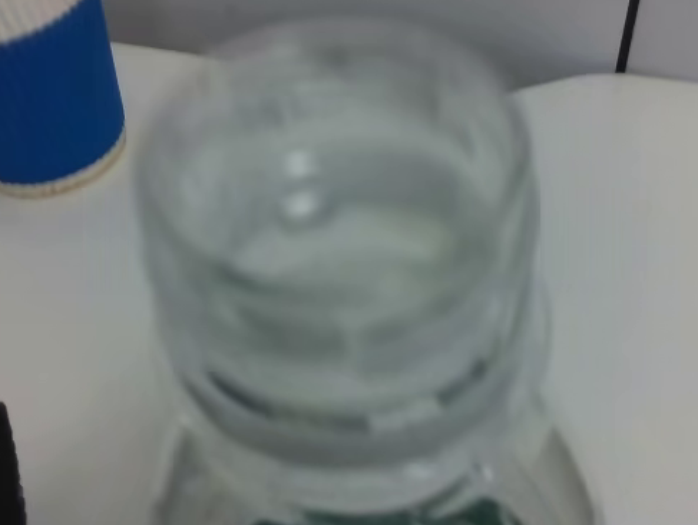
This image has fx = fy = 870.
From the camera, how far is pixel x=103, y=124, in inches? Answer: 13.2 inches.
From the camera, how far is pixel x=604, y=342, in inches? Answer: 10.9 inches.
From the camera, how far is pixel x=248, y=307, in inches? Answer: 11.6 inches.
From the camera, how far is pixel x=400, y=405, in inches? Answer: 10.6 inches.
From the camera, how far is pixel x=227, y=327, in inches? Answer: 11.5 inches.
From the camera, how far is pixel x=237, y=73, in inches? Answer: 15.3 inches.
